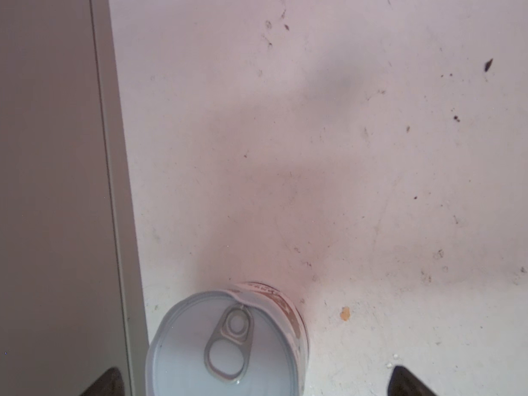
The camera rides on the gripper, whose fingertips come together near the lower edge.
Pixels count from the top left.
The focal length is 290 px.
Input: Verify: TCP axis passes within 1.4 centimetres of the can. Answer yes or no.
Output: no
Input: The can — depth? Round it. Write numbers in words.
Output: thirteen centimetres
